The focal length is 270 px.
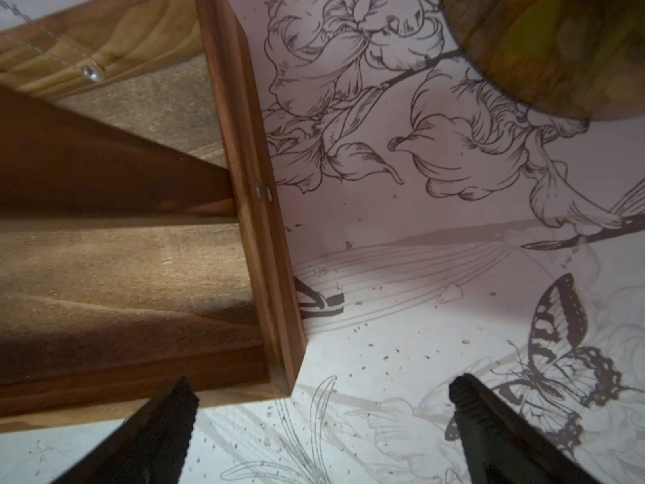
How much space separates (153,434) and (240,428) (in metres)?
0.085

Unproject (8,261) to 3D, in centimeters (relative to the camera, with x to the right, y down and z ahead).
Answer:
(-17.7, 1.0, 15.3)

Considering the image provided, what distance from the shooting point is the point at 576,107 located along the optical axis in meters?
0.114

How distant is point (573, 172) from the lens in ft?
0.396

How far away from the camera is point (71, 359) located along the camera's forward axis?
6.04 inches

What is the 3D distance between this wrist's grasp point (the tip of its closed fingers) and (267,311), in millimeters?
33

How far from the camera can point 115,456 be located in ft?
0.212

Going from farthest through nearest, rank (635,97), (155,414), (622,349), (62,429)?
(62,429) → (622,349) → (635,97) → (155,414)

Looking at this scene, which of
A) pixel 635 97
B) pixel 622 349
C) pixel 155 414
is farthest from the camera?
pixel 622 349

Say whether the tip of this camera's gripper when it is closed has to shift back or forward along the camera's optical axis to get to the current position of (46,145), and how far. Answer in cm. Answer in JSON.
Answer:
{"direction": "back", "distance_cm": 5.7}

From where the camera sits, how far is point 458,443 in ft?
0.447

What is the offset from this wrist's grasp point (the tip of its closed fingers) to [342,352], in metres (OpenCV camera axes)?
(0.010, 0.003, 0.042)

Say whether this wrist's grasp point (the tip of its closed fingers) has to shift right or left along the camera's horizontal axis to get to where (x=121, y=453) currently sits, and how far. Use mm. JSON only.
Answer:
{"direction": "left", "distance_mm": 48}

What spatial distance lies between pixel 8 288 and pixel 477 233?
25.4 centimetres

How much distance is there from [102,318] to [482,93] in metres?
0.220

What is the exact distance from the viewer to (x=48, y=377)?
15.5 cm

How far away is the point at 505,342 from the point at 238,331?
131 millimetres

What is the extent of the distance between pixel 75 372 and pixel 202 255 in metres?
0.100

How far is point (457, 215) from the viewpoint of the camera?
12.7 centimetres

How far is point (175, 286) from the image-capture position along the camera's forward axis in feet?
0.469

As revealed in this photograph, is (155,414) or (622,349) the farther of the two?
(622,349)

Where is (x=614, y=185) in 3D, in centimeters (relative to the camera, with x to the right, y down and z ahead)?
(12.9, -2.3, 11.9)

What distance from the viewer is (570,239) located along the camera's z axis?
0.123 meters

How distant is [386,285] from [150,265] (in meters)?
0.123

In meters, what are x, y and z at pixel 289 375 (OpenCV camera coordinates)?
(-0.013, 0.048, 0.106)

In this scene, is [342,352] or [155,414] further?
[342,352]
